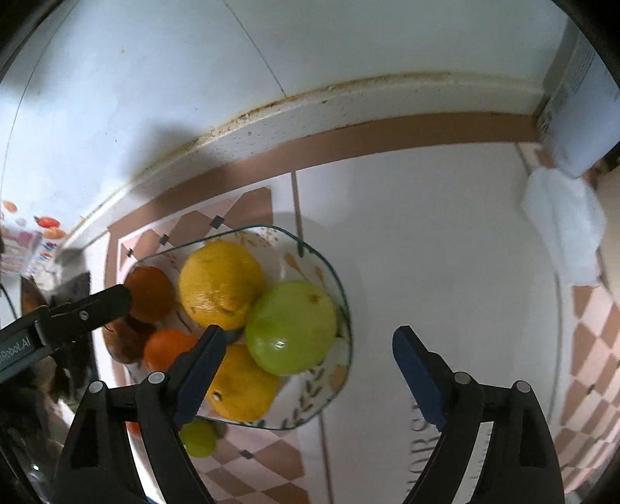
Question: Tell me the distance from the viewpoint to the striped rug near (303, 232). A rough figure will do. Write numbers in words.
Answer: striped rug not visible

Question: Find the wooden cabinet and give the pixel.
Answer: not in frame

Question: Where in the image can you see a green apple?
Answer: (291, 326)

Question: Camera-to-spot at (347, 351) range? A rough figure will do. Write numbers in words.
Answer: fourteen centimetres

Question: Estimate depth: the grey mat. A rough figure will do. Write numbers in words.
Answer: not visible

Question: Depth estimate for the green fruit near (198, 436), please. A rough figure will do. Write numbers in words.
Answer: sixteen centimetres

